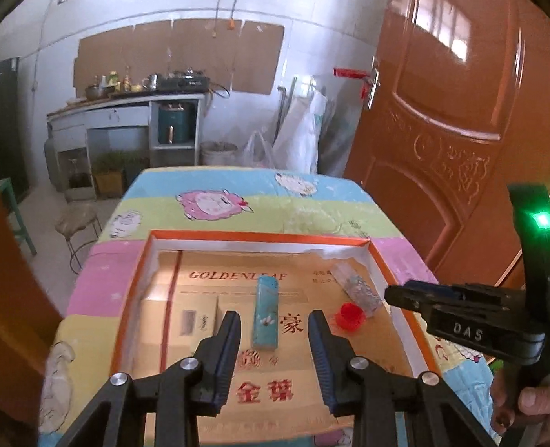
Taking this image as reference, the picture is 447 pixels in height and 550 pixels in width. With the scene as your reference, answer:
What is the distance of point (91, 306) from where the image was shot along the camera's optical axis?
0.194 m

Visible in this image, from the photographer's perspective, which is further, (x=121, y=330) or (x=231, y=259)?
(x=231, y=259)

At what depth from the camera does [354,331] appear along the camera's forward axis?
229 mm

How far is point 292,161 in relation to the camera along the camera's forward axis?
142.1 cm

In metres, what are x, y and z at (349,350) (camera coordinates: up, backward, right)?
(-0.049, -0.082, 0.029)

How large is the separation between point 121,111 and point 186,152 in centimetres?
56.3

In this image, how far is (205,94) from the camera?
4.443 feet

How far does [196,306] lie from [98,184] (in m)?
1.777

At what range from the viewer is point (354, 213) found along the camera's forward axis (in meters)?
0.467

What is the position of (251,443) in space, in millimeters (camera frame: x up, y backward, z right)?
(-166, -126, -19)

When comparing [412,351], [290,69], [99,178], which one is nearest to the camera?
[412,351]

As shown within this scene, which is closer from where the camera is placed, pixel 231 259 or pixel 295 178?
pixel 231 259

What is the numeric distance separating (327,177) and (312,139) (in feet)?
2.765

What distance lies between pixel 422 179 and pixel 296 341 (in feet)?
2.208

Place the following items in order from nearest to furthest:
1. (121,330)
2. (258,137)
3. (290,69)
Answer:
(121,330)
(258,137)
(290,69)

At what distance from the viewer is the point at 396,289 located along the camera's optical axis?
7.21 inches

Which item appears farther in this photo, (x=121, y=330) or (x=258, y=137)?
(x=258, y=137)

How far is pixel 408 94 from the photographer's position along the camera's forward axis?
0.661m

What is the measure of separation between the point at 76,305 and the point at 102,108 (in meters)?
1.577

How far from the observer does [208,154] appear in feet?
5.457

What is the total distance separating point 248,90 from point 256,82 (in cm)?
9.6

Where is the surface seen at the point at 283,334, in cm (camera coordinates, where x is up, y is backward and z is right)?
(-10.6, -21.6, 0.9)

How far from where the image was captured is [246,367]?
0.600 ft
